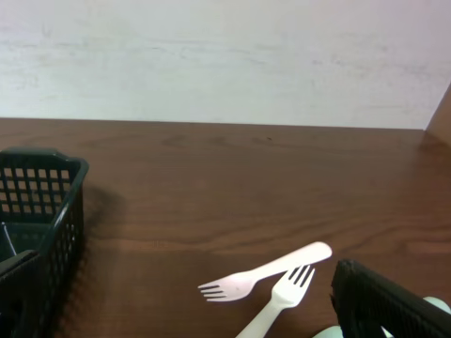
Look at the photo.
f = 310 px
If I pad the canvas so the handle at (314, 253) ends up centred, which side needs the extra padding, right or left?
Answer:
right
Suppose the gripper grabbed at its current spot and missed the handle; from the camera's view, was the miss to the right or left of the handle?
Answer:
left
